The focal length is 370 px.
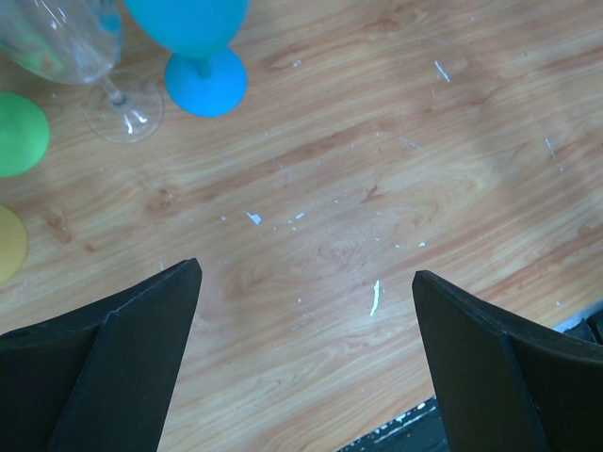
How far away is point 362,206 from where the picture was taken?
35.9 cm

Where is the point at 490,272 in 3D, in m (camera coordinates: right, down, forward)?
(0.188, 0.044, 0.375)

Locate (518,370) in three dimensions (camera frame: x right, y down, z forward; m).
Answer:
(0.044, 0.029, 0.075)

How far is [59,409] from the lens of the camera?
6.8 cm

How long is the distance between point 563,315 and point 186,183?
1.335ft

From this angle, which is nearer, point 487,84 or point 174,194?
point 174,194

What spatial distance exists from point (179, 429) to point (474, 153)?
388mm

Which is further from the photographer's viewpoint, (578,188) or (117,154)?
(578,188)

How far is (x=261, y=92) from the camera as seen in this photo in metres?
0.353

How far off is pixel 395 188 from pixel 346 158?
2.26 inches

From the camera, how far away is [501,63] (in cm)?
40.2

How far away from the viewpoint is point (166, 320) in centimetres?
11.7

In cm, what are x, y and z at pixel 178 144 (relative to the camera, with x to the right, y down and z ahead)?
(-11.8, -7.8, 33.5)

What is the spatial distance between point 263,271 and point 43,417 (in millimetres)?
272

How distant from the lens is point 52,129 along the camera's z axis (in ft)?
1.045

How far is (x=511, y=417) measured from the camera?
0.078m

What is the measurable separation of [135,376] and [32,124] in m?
0.317

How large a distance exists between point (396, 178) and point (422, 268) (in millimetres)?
93

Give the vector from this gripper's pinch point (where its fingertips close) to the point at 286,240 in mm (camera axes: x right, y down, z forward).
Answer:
(-18, -8, 194)

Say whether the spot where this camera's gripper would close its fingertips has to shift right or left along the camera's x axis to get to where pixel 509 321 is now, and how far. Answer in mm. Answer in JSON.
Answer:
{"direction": "right", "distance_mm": 52}

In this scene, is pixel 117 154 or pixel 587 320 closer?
pixel 117 154

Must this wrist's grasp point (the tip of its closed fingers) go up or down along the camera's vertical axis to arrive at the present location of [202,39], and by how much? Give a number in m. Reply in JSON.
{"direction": "up", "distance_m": 0.136}

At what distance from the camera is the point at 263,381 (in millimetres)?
328

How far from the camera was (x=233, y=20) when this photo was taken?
22.2cm

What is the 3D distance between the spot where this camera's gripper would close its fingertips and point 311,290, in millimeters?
197
